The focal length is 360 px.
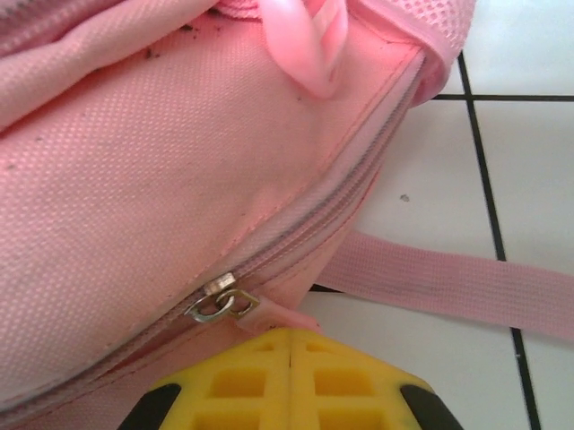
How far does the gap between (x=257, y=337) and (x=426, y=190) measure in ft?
0.356

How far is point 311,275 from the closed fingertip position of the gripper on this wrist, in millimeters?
20

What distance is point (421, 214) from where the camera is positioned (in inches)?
6.03

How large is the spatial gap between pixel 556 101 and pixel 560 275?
3.60 inches

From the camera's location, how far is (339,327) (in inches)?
5.34

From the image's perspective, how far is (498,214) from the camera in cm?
15.2

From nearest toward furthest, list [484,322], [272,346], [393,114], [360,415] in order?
[360,415] < [272,346] < [393,114] < [484,322]

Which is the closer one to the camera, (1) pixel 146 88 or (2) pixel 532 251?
(1) pixel 146 88

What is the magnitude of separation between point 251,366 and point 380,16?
4.23 inches

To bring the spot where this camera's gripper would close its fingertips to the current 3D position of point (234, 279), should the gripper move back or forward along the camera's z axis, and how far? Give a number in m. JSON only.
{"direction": "back", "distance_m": 0.018}

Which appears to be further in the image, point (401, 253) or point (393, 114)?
point (401, 253)

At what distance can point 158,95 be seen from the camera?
2.52 inches

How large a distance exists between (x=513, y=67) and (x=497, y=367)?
15.1cm

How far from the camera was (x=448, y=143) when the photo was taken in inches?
6.58

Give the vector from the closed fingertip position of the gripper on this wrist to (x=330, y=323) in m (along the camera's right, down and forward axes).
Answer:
(0.016, 0.007, 0.043)

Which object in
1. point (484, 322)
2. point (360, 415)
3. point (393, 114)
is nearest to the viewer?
point (360, 415)

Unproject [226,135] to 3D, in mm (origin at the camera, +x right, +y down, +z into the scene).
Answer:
(-12, -16, 71)

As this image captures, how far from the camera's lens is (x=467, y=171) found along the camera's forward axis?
0.528 feet

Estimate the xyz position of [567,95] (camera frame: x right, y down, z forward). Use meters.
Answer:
(0.141, -0.061, 0.176)

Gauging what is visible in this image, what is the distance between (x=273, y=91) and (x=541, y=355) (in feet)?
0.438

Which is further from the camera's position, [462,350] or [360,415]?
[462,350]

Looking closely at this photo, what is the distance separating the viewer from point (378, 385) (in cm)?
6.4

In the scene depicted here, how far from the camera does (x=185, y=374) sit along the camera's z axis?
6.8 centimetres

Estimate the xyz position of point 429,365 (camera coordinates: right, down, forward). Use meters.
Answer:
(0.053, 0.055, 0.129)

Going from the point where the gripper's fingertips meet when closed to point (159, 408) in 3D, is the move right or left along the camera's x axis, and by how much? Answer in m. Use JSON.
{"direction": "left", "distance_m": 0.022}

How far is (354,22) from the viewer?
11.3cm

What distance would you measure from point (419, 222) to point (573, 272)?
0.204 ft
